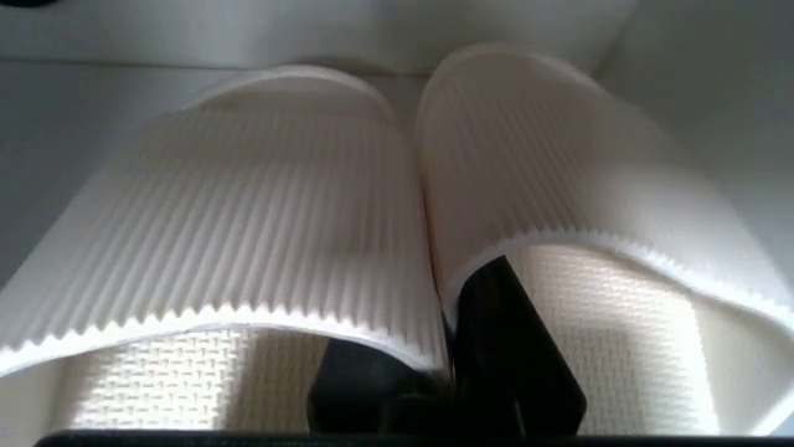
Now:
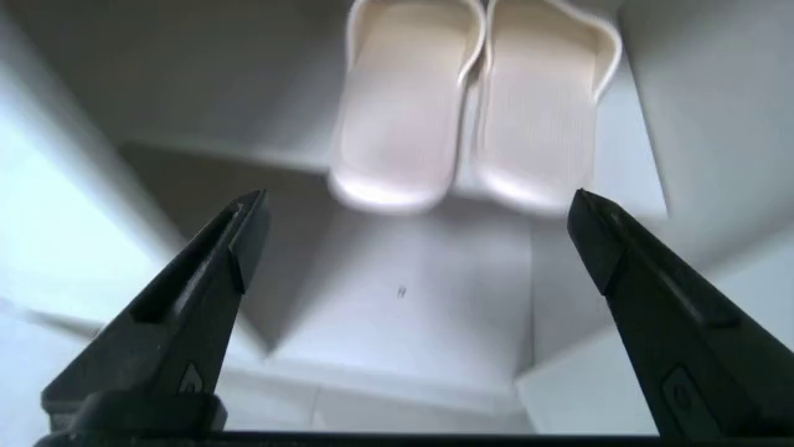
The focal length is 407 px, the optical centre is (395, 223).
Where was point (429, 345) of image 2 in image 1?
out of view
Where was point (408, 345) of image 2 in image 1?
out of view
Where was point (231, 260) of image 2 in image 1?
on the gripper
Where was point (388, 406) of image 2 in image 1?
out of view
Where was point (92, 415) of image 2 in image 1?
on the gripper
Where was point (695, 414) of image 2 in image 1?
on the gripper
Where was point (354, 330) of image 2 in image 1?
out of view
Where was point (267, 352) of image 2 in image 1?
out of view
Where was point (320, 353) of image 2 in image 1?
out of view
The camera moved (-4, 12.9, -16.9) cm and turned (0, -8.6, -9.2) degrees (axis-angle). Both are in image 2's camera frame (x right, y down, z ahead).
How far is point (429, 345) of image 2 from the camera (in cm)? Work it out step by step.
Same point in image 1: out of view, so can't triangulate
Depth by eye: about 38.1 cm
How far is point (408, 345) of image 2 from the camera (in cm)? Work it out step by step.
Same point in image 1: out of view, so can't triangulate
Depth by eye: about 38.0 cm
